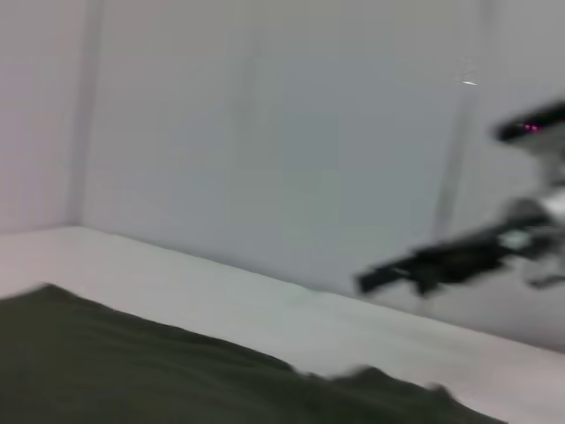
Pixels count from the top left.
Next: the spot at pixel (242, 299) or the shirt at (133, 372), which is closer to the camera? The shirt at (133, 372).
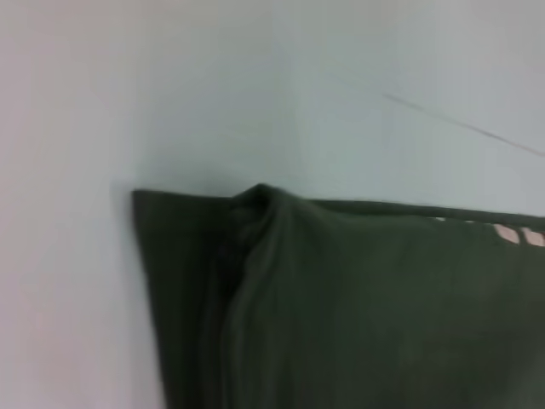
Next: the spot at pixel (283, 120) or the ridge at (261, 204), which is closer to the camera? The ridge at (261, 204).
